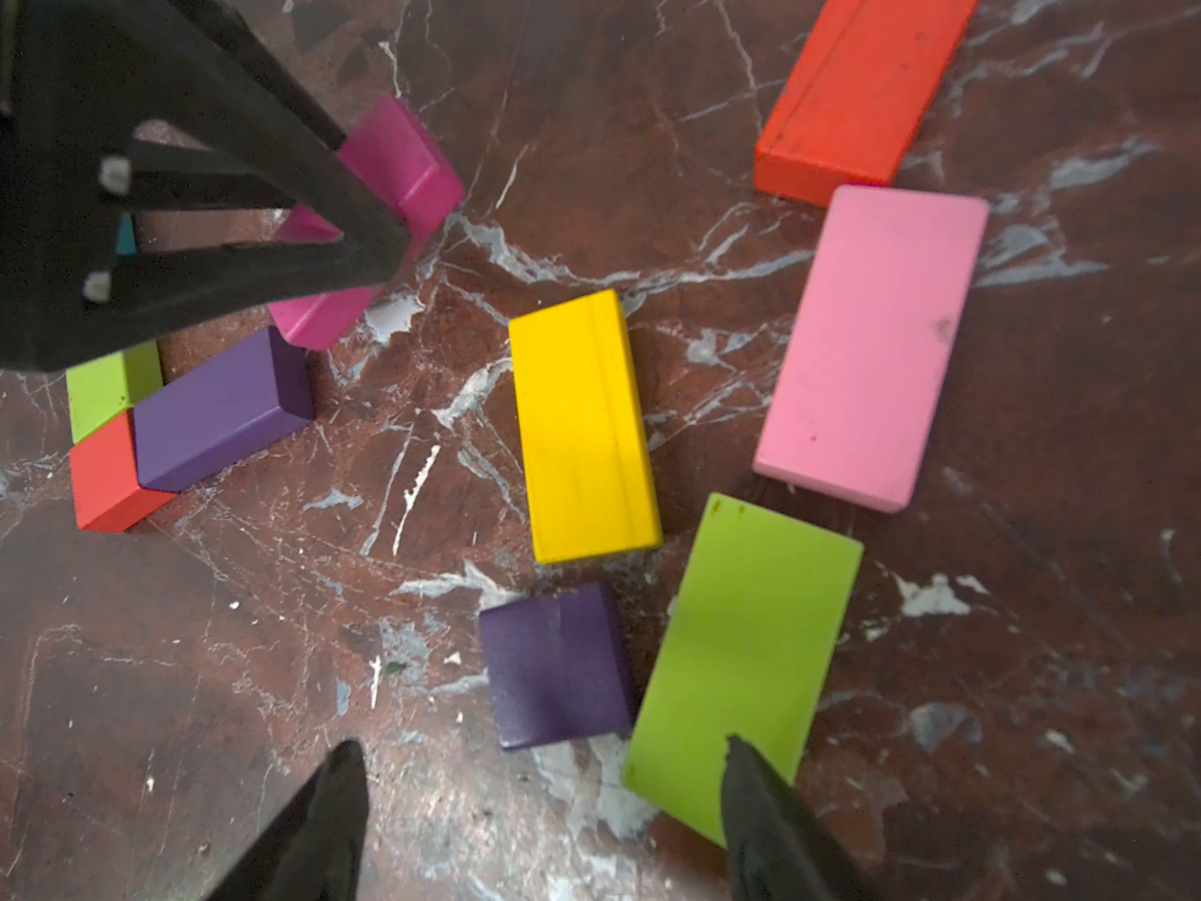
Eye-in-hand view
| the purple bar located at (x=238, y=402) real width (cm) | 3.1 |
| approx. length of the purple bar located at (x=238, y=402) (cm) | 6.3 |
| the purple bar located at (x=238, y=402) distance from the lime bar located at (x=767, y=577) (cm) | 15.6 |
